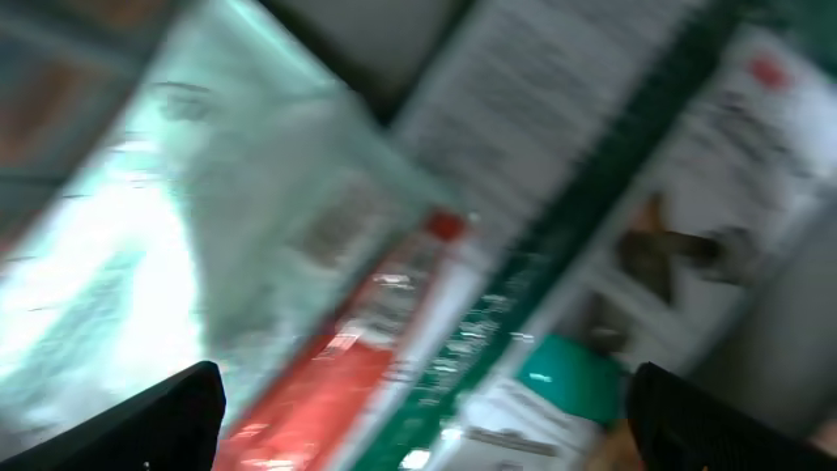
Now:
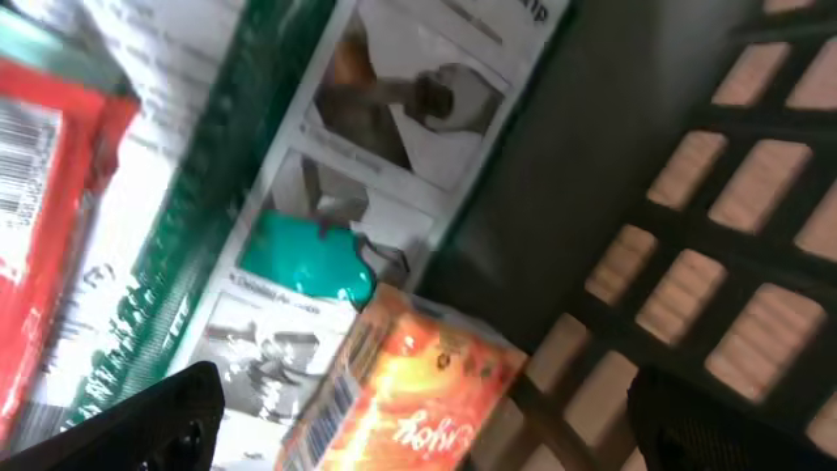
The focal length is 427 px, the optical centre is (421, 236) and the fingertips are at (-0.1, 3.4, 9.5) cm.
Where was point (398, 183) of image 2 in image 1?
[661, 322]
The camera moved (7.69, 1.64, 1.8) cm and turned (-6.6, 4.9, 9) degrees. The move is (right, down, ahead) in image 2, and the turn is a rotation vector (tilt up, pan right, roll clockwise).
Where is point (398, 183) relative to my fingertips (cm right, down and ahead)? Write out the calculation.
Same point in image 1: (661, 322)
Lens distortion: small
With the camera's turn undone = (661, 322) rotated by (6.6, -4.9, -9) degrees = (619, 236)
Shift in x = 619 - 398 = 221 px
Pixels from centre = 619 - 421 = 198 px
Depth = (focal length * move right - pixels from centre * move ahead) / shift = (427 * 7.69 - 198 * 1.8) / 221 = (3283.63 - 356.4) / 221 = 2927.23 / 221 = 13.2 cm
Right of the camera = (x - centre x) * depth / focal length = (398 - 421) * 13.2 / 427 = -0.7 cm
Down from the camera = (y - centre y) * depth / focal length = (183 - 236) * 13.2 / 427 = -1.6 cm
From the fingertips = (right, down, depth) - fingertips = (-0.7, -1.6, 13.2) - (-0.1, 3.4, 9.5) = (-0.6, -5.0, 3.7) cm
Would the fingertips close on that exact spot? no
